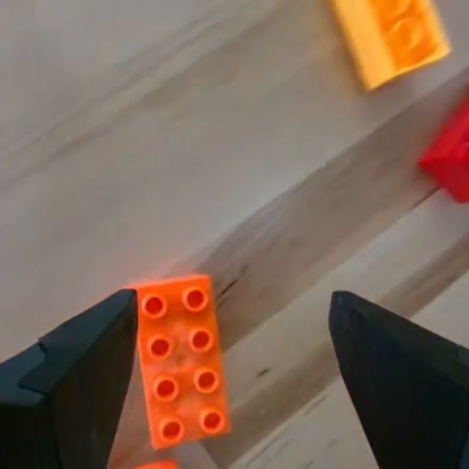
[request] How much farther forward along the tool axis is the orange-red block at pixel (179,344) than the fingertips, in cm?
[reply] ~4.3cm
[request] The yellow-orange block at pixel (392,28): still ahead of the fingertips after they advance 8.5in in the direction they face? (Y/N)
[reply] N
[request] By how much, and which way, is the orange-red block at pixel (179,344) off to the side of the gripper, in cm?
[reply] left: 2.0cm
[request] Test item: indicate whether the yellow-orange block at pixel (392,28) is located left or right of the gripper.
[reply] right
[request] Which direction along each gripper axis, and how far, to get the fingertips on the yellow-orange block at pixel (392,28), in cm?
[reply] right: 7.4cm; up: 8.0cm; forward: 11.1cm
